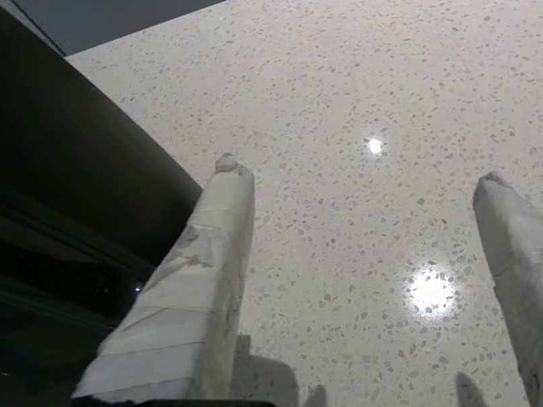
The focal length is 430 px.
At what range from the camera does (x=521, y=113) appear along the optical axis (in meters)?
0.242

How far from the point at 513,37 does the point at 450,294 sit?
0.185 meters

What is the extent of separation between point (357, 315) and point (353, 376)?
0.030 m

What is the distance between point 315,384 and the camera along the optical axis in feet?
0.690

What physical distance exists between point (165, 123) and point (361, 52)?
0.513 feet

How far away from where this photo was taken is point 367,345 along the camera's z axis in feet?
0.691

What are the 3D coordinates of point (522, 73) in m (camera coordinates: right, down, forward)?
(0.159, -0.083, 0.256)

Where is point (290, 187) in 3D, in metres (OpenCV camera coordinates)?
(0.013, -0.010, 0.273)

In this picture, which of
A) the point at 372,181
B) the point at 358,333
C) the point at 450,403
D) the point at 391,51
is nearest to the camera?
the point at 450,403

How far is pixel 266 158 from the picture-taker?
291 millimetres

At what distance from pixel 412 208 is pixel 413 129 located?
5.6cm

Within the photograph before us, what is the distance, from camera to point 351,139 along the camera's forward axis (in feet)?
0.904

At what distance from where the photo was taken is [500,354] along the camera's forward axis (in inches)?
7.34

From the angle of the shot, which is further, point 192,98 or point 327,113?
point 192,98

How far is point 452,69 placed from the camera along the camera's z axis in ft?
0.904

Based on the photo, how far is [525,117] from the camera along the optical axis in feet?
0.790

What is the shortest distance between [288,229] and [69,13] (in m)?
1.647

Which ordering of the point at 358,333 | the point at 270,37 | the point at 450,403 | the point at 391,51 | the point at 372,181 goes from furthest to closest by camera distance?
the point at 270,37 > the point at 391,51 > the point at 372,181 > the point at 358,333 > the point at 450,403

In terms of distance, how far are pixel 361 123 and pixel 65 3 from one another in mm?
1608

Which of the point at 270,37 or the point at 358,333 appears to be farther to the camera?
the point at 270,37

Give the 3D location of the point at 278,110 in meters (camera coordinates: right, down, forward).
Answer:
(0.006, -0.065, 0.309)

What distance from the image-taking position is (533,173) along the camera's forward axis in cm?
22.2
